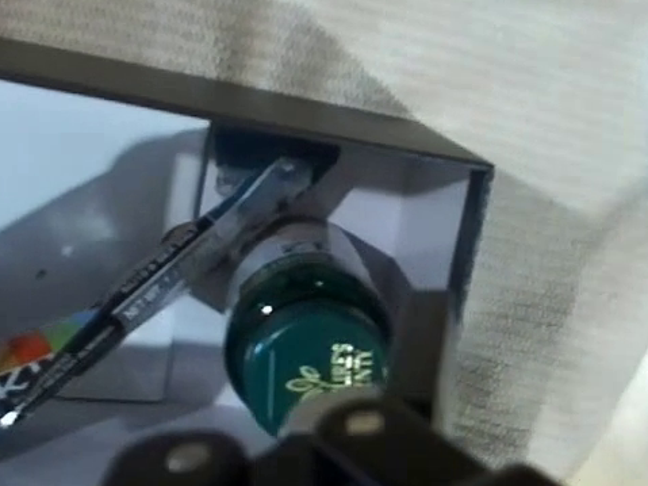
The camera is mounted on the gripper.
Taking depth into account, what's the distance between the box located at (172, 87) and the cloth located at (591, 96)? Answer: around 6.0 in
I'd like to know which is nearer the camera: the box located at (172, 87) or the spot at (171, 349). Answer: the box located at (172, 87)
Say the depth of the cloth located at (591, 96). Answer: around 14.4 in
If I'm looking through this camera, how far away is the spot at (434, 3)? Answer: around 14.1 in
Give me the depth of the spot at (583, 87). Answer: around 14.4 in
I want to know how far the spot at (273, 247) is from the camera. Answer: around 13.5 in
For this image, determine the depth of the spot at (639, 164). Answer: around 14.7 in
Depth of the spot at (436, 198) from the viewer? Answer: around 14.5 in
